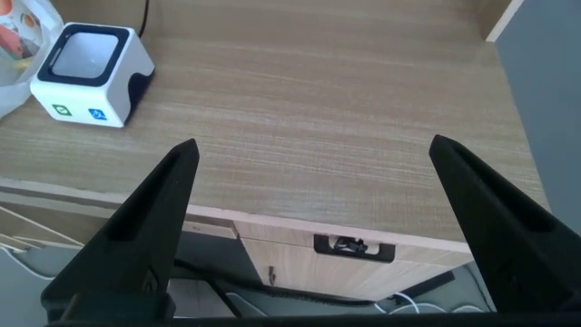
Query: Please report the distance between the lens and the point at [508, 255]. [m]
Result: 0.078 m
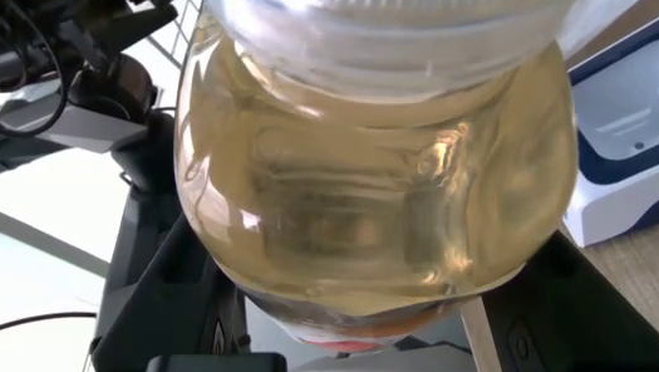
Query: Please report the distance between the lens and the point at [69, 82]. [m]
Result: 0.386 m
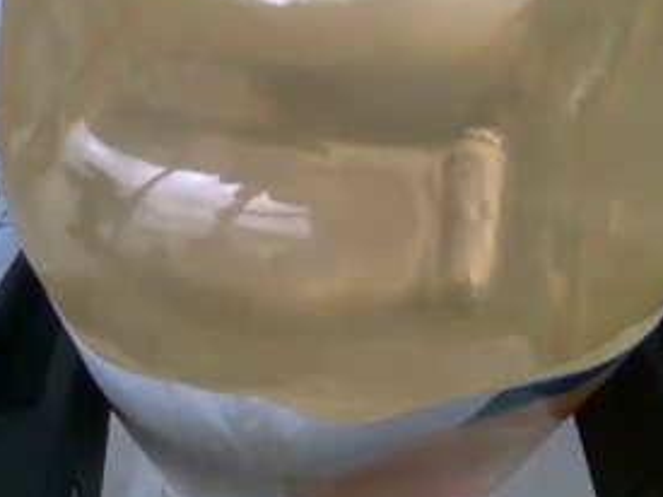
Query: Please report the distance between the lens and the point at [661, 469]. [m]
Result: 0.082 m
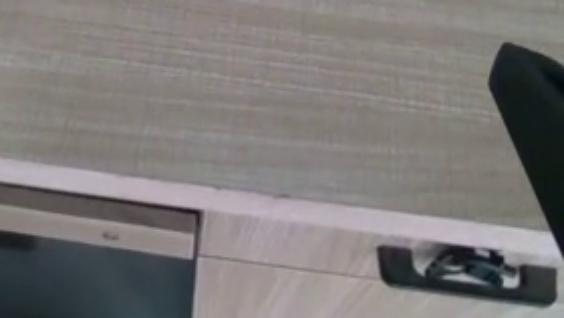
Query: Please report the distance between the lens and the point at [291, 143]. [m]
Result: 0.359 m
